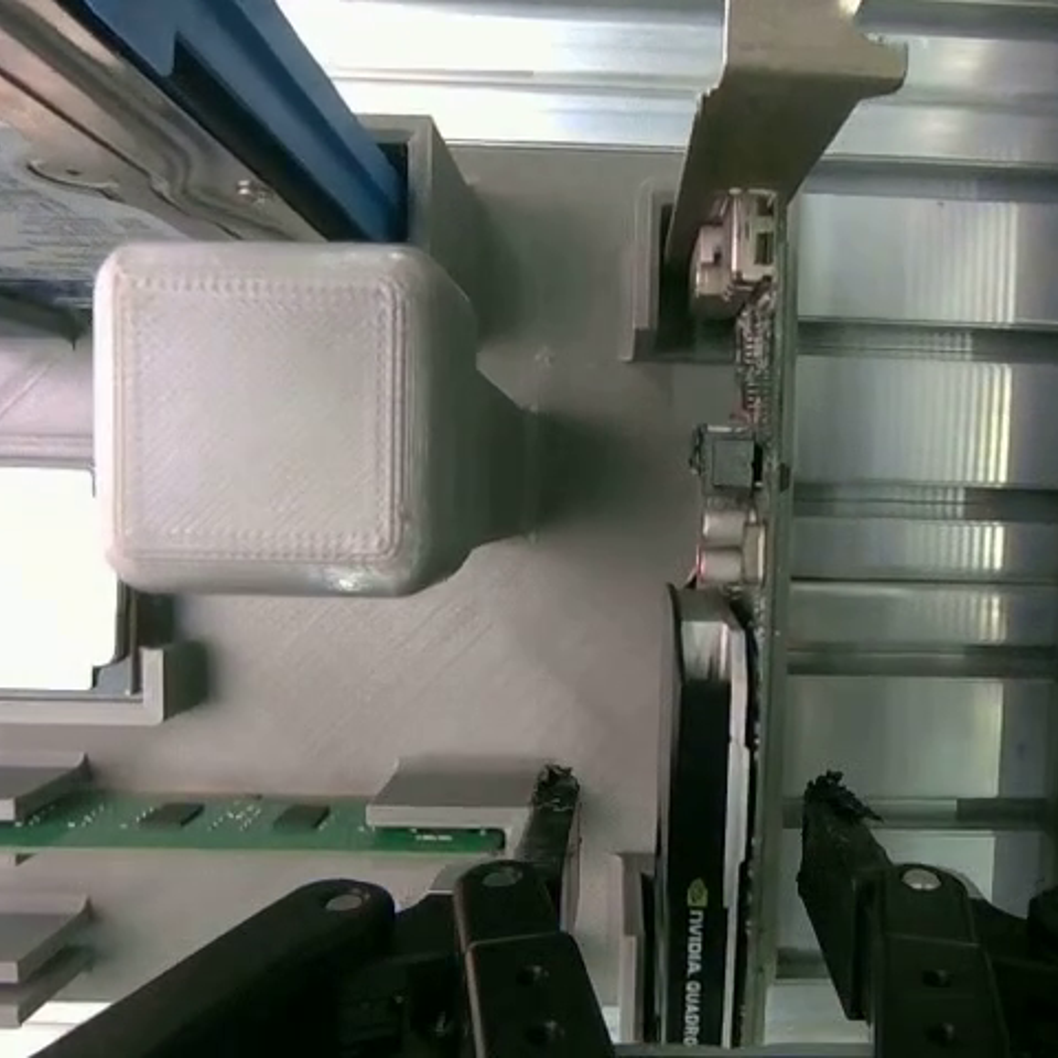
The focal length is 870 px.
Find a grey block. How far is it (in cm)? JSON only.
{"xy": [272, 419], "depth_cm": 6.8}
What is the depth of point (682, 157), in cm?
20.9
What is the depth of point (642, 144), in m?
0.211
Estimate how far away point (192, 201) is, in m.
0.125
